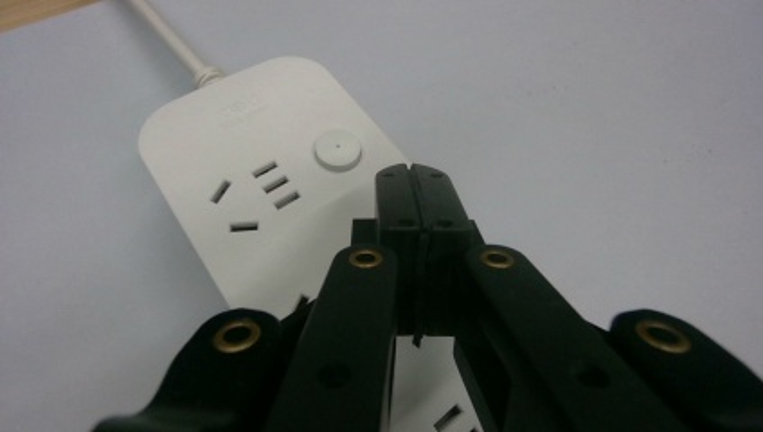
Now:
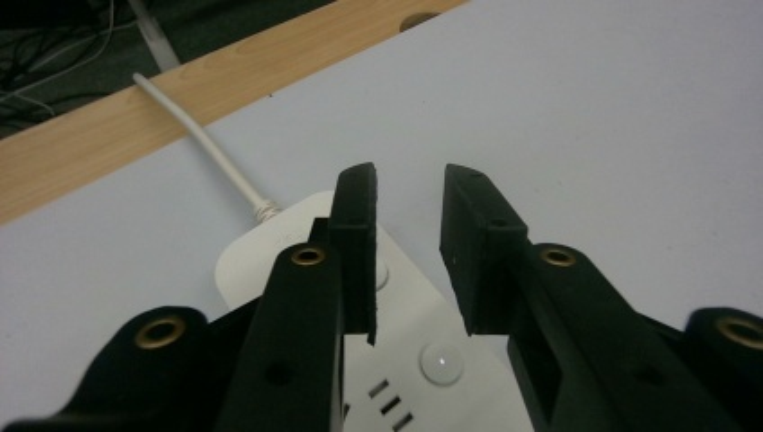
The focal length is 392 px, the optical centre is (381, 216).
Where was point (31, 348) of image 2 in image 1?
out of view
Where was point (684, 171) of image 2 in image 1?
[680, 87]
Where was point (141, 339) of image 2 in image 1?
on the gripper
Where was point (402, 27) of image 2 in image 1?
out of view
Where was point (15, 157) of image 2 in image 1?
out of view
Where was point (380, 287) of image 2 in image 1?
[350, 166]
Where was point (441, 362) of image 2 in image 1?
hidden
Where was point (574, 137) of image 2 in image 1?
[569, 43]
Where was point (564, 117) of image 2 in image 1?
[559, 22]
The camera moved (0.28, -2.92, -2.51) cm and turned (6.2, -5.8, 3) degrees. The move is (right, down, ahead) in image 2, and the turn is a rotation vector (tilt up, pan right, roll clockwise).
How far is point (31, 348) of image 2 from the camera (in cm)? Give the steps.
Match in image 1: out of view, so can't triangulate
Depth by eye ≈ 17.0 cm
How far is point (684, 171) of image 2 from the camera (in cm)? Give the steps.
Match in image 1: (680, 87)
Lens distortion: small
With the camera's turn undone = (680, 87) rotated by (-6.2, 5.8, -3) degrees = (730, 107)
Parallax in y = 107 - 171 = -64 px
Pixels from centre = 107 - 216 = -109 px
Depth = (focal length * move down - pixels from centre * move ahead) / parallax = (392 * (-2.92) - (-109) * (-2.51)) / (-64) = (-1144.64 - 273.59) / (-64) = -1418.23 / (-64) = 22.2 cm
